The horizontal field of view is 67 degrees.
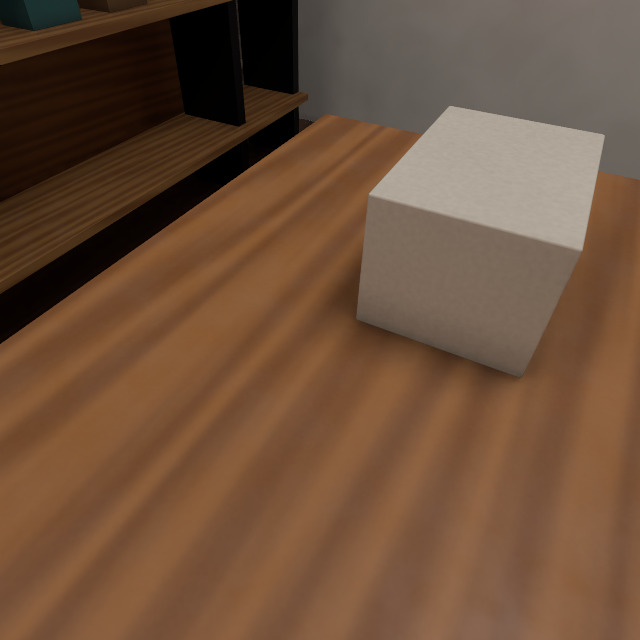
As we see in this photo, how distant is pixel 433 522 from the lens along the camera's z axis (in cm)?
28.5

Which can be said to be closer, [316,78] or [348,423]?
[348,423]

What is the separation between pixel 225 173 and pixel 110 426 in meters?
2.33

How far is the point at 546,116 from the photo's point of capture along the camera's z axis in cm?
255.9

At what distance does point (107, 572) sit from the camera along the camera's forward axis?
10.29 inches

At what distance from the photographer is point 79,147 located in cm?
201.6

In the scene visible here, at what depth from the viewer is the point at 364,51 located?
9.148 ft

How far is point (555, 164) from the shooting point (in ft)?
1.22

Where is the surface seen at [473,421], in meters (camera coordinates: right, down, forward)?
(0.109, 0.072, 0.339)

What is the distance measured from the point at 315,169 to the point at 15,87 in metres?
1.66

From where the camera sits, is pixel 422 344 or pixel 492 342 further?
pixel 422 344

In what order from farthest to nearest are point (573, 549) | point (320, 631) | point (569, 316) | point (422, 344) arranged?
1. point (569, 316)
2. point (422, 344)
3. point (573, 549)
4. point (320, 631)

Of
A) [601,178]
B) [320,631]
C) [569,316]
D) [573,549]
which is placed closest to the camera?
[320,631]

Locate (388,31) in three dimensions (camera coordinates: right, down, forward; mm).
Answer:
(381, -1604, 2665)

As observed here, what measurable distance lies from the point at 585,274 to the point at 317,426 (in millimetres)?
317

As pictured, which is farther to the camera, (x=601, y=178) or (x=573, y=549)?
(x=601, y=178)

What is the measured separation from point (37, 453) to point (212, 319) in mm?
160

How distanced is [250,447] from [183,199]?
2.30m

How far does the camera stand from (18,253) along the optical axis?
4.890 ft

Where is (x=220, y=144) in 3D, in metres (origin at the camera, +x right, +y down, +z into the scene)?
(-0.439, -0.774, 2.112)

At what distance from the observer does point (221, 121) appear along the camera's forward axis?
90.13 inches

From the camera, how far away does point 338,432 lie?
1.082ft

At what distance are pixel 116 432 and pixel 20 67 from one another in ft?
6.31
